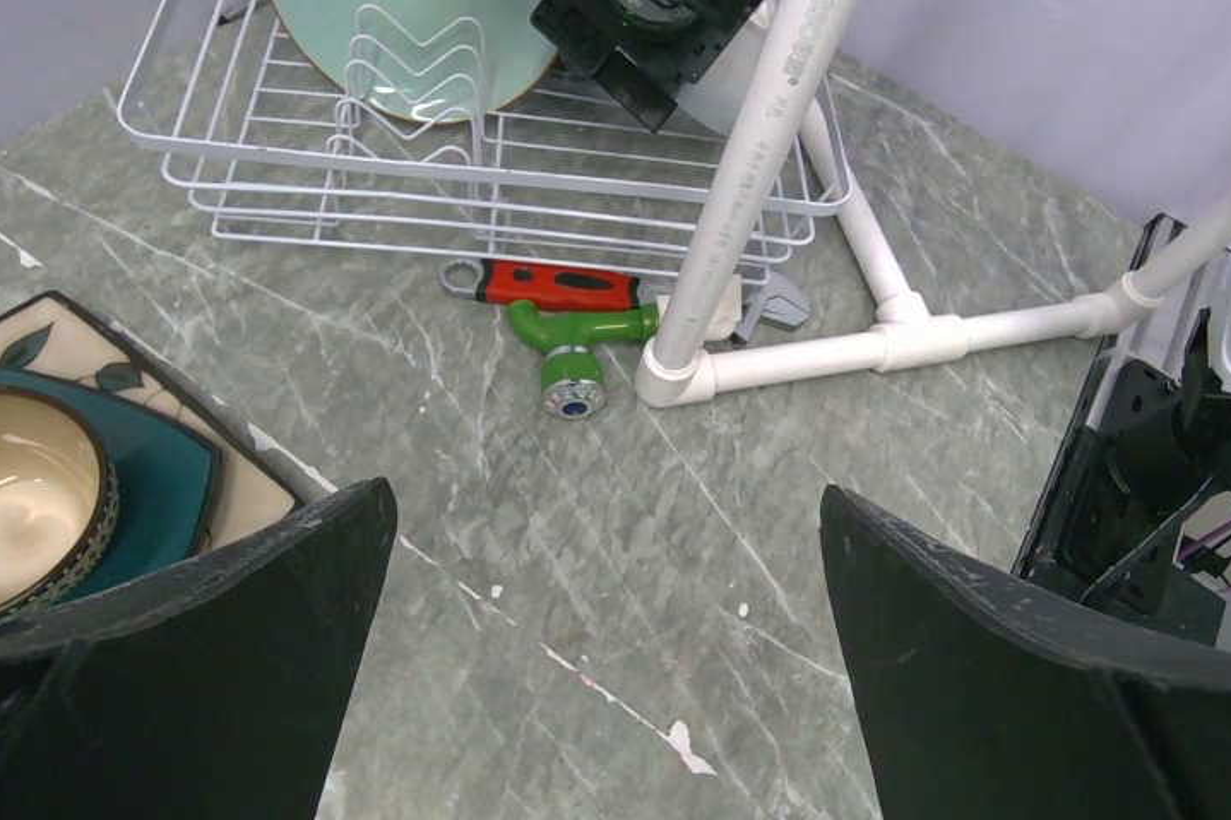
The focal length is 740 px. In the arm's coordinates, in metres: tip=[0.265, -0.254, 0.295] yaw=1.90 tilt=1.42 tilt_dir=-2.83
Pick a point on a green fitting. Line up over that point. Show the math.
Green fitting: pixel (564, 332)
Going straight down, the gripper lands at: (536, 713)
Offset right in the image: about -0.002 m
Offset up in the image: about 0.223 m
Image right, in the arm's axes = (cos(yaw), sin(yaw)) = (cos(1.90), sin(1.90)) = (-0.323, 0.946)
Image up, in the arm's axes = (-sin(yaw), cos(yaw)) = (-0.946, -0.323)
Move = offset right * image right + offset up * image up = -0.002 * (-0.323, 0.946) + 0.223 * (-0.946, -0.323) = (-0.210, -0.074) m
Target = tip + move = (0.265, -0.254) + (-0.210, -0.074) = (0.055, -0.328) m
Distance to move = sqrt((-0.210)^2 + (-0.074)^2) = 0.223 m
Lined up before moving (within 0.02 m)? 0.223 >= 0.02, so no
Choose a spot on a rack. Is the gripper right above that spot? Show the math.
Rack: pixel (437, 199)
Going straight down, the gripper lands at: (536, 713)
Offset right in the image: about -0.090 m
Offset up in the image: about 0.293 m
Image right, in the arm's axes = (cos(yaw), sin(yaw)) = (cos(1.90), sin(1.90)) = (-0.323, 0.946)
Image up, in the arm's axes = (-sin(yaw), cos(yaw)) = (-0.946, -0.323)
Move = offset right * image right + offset up * image up = -0.090 * (-0.323, 0.946) + 0.293 * (-0.946, -0.323) = (-0.248, -0.180) m
Target = tip + move = (0.265, -0.254) + (-0.248, -0.180) = (0.017, -0.434) m
Distance to move = sqrt((-0.248)^2 + (-0.180)^2) = 0.306 m
Lined up (within 0.02 m)? 0.306 >= 0.02, so no
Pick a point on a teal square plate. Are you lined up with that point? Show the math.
Teal square plate: pixel (165, 459)
Going straight down, the gripper lands at: (536, 713)
Offset right in the image: about -0.203 m
Offset up in the image: about 0.108 m
Image right, in the arm's axes = (cos(yaw), sin(yaw)) = (cos(1.90), sin(1.90)) = (-0.323, 0.946)
Image up, in the arm's axes = (-sin(yaw), cos(yaw)) = (-0.946, -0.323)
Move = offset right * image right + offset up * image up = -0.203 * (-0.323, 0.946) + 0.108 * (-0.946, -0.323) = (-0.037, -0.227) m
Target = tip + move = (0.265, -0.254) + (-0.037, -0.227) = (0.228, -0.481) m
Distance to move = sqrt((-0.037)^2 + (-0.227)^2) = 0.230 m
Lined up (within 0.02 m)? 0.230 >= 0.02, so no
